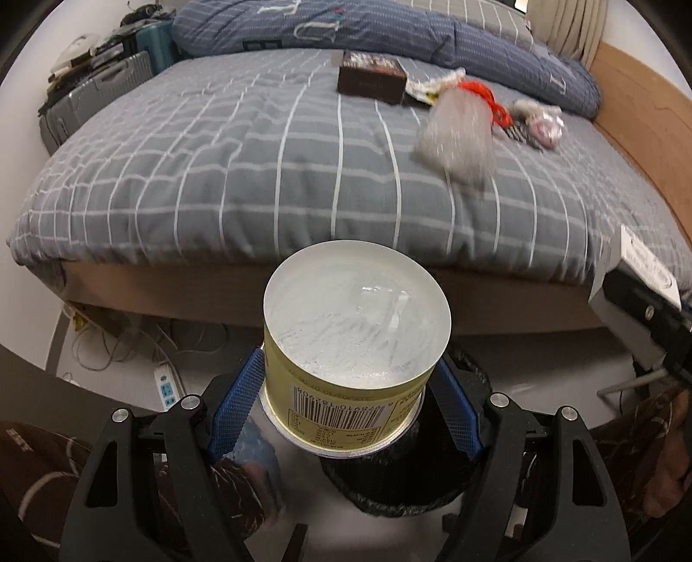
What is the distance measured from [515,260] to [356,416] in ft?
0.718

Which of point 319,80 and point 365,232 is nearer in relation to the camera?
point 365,232

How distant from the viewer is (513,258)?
0.213 m

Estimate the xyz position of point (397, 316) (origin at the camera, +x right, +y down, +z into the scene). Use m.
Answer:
(0.017, 0.010, 0.083)

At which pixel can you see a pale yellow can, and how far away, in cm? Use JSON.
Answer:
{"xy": [346, 366], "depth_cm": 7.1}

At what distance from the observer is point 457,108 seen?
20.3cm

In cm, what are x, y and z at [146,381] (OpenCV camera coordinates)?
(-53.5, 26.7, 54.2)

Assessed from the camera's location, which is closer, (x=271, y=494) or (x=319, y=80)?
(x=319, y=80)

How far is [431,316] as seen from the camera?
83 millimetres

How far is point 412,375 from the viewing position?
0.232ft

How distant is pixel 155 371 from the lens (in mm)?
549

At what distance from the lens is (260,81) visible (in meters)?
0.332

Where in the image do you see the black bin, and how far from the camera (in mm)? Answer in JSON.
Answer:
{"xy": [390, 484], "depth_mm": 310}

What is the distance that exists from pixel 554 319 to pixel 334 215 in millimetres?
437

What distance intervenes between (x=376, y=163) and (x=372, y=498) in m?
0.396

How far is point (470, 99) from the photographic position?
21.4cm

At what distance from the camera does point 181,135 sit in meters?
0.225

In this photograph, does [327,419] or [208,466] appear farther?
[327,419]

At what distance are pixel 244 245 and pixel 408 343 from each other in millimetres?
178

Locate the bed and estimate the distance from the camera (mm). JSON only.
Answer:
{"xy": [259, 182], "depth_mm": 194}
